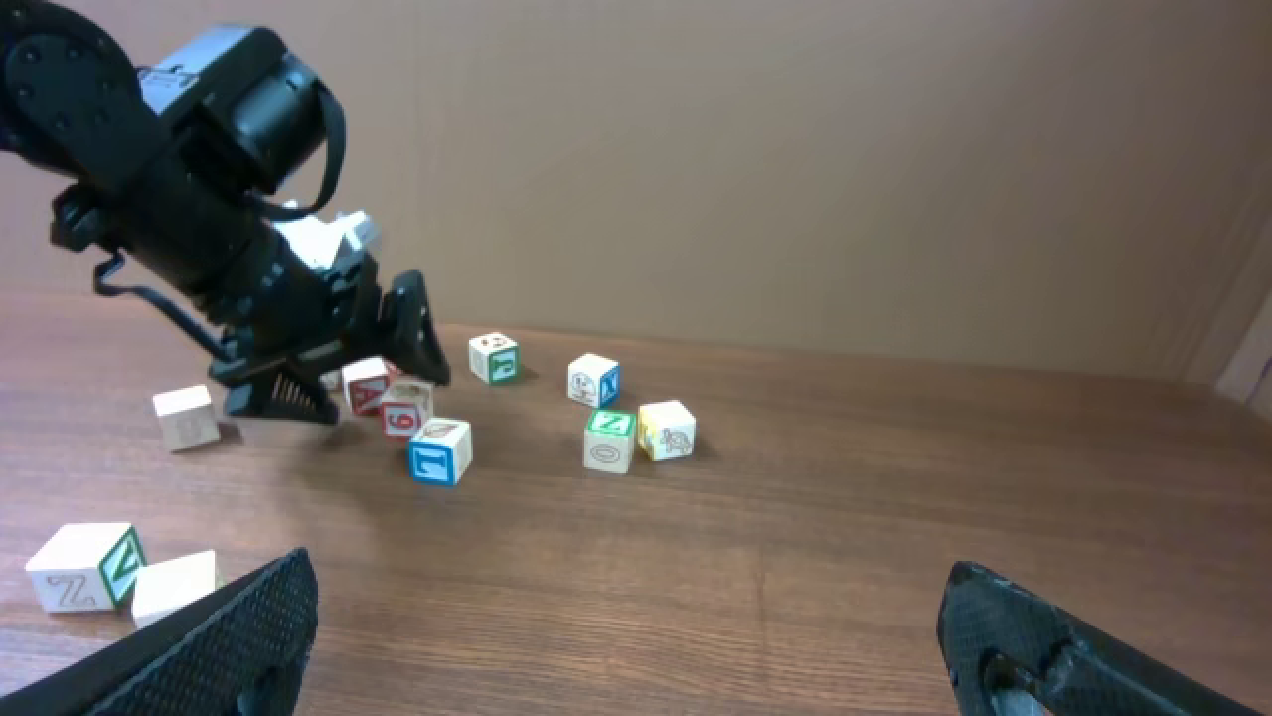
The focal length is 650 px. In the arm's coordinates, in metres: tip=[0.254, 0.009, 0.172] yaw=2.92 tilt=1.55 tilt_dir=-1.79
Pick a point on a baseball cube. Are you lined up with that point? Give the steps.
Baseball cube: pixel (440, 450)
Spot straight below the gripper: below the picture
Gap right in the picture ≈ -0.109 m
Gap up in the picture ≈ 0.267 m
Picture right, in the arm's axes = (cos(yaw), sin(yaw)) = (cos(2.92), sin(2.92)) = (-0.976, 0.220)
Picture up, in the arm's axes = (-sin(yaw), cos(yaw)) = (-0.220, -0.976)
Move = gap right × picture right + gap up × picture up = -0.109 × (-0.976, 0.220) + 0.267 × (-0.220, -0.976) = (0.048, -0.285) m
New position = tip + move = (0.254, 0.009) + (0.048, -0.285) = (0.302, -0.276) m
Distance to move = √(0.048² + (-0.285)²) = 0.289 m
Lined up (within 0.02 m)? 0.289 ≥ 0.02, so no
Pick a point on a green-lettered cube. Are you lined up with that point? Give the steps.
Green-lettered cube: pixel (611, 426)
Spot straight below the gripper: below the picture
Gap right in the picture ≈ -0.004 m
Gap up in the picture ≈ 0.299 m
Picture right, in the arm's axes = (cos(yaw), sin(yaw)) = (cos(2.92), sin(2.92)) = (-0.976, 0.220)
Picture up, in the arm's axes = (-sin(yaw), cos(yaw)) = (-0.220, -0.976)
Move = gap right × picture right + gap up × picture up = -0.004 × (-0.976, 0.220) + 0.299 × (-0.220, -0.976) = (-0.062, -0.293) m
New position = tip + move = (0.254, 0.009) + (-0.062, -0.293) = (0.192, -0.284) m
Distance to move = √((-0.062)² + (-0.293)²) = 0.299 m
Lined up (within 0.02 m)? 0.299 ≥ 0.02, so no
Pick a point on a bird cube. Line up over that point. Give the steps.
Bird cube: pixel (86, 565)
Spot straight below the gripper: below the picture
Gap right in the picture ≈ -0.241 m
Gap up in the picture ≈ 0.152 m
Picture right, in the arm's axes = (cos(yaw), sin(yaw)) = (cos(2.92), sin(2.92)) = (-0.976, 0.220)
Picture up, in the arm's axes = (-sin(yaw), cos(yaw)) = (-0.220, -0.976)
Move = gap right × picture right + gap up × picture up = -0.241 × (-0.976, 0.220) + 0.152 × (-0.220, -0.976) = (0.202, -0.201) m
New position = tip + move = (0.254, 0.009) + (0.202, -0.201) = (0.456, -0.192) m
Distance to move = √(0.202² + (-0.201)²) = 0.285 m
Lined up to begin with (within 0.02 m)? 0.285 ≥ 0.02, so no
